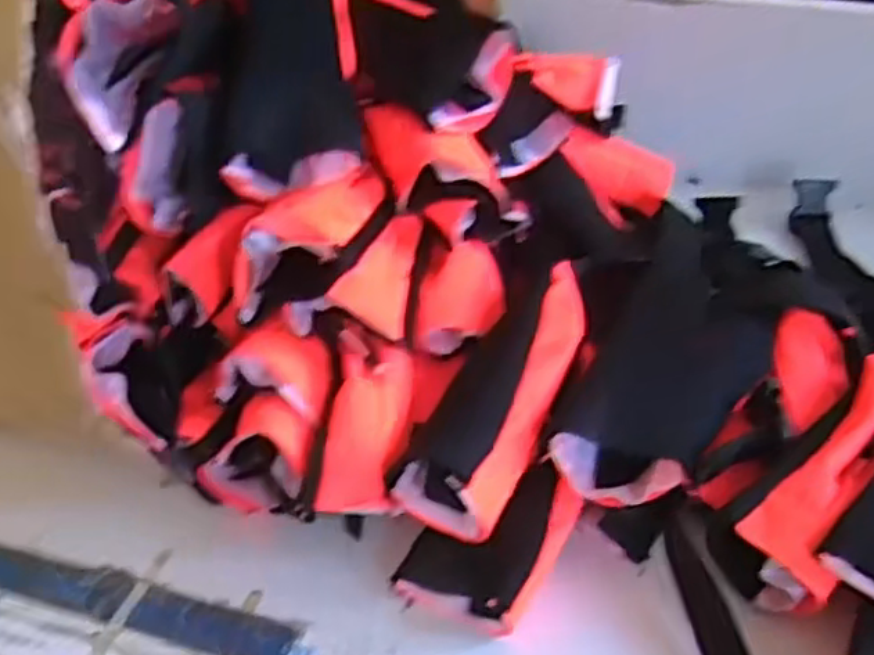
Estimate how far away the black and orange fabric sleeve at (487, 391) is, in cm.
65.2
